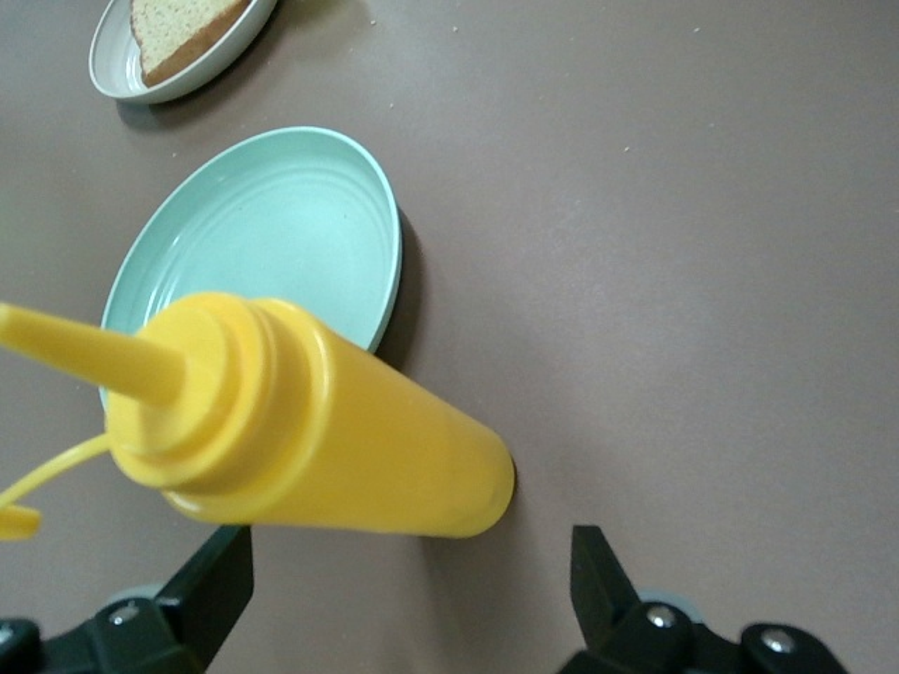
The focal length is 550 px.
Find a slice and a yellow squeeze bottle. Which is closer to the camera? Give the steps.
Slice: at (176, 31), depth ≈ 42.2 cm
Yellow squeeze bottle: at (247, 413), depth ≈ 8.9 cm
Depths: 8.9 < 42.2
Answer: yellow squeeze bottle
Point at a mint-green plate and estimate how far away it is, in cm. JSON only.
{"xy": [288, 216], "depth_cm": 31.9}
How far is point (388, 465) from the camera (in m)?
0.124
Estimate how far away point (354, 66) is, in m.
0.355
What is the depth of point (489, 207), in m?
0.272
